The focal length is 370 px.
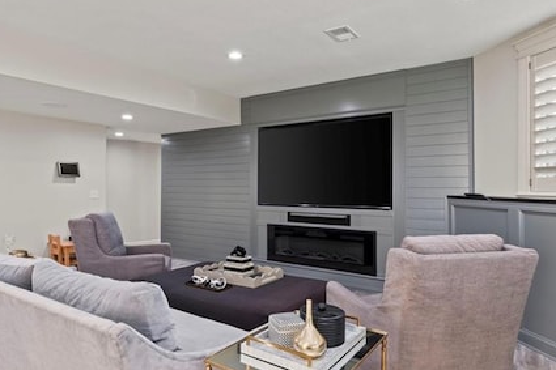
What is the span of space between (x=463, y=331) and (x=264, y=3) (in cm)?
242

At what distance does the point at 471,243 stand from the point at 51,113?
4891mm

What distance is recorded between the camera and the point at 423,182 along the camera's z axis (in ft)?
13.7

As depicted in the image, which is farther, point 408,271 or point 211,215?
point 211,215

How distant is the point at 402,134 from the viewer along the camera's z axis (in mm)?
4336

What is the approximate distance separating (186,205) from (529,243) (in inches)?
191

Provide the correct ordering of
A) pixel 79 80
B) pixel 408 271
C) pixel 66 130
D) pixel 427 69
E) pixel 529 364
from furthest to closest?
pixel 66 130
pixel 427 69
pixel 79 80
pixel 529 364
pixel 408 271

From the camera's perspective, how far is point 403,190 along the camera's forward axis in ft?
14.1

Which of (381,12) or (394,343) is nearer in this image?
(394,343)

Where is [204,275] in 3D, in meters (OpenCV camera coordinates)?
(-0.64, 0.78, 3.13)

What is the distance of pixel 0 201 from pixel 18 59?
7.23 ft

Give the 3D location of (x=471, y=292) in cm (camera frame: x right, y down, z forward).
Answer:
(92, 52, 182)

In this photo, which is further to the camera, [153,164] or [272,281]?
[153,164]

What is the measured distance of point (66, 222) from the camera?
5.11 m

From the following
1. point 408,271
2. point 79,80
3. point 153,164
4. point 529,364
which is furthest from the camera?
point 153,164

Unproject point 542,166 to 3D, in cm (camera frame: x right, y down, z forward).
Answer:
(217, -15, 318)

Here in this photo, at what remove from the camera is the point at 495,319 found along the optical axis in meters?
1.91

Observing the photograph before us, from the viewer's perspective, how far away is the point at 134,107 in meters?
4.34

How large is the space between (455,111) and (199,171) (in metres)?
3.89

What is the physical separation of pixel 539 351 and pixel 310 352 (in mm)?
2564

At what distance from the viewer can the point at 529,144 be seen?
3.32 m

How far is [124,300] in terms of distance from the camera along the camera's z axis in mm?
1318

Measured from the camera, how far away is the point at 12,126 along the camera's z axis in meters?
4.52
